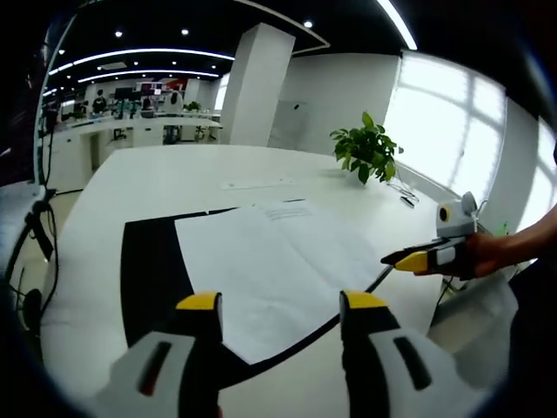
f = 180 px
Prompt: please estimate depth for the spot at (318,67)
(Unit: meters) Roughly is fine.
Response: ~2.70 m

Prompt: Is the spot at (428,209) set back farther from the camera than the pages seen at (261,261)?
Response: Yes

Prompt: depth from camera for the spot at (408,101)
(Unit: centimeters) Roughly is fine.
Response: ~172 cm

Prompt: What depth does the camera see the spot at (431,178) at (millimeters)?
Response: ~1723 mm

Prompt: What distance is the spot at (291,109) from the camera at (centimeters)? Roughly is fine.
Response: ~318 cm

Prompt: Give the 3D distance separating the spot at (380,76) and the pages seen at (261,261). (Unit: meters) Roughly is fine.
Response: ~3.03 m

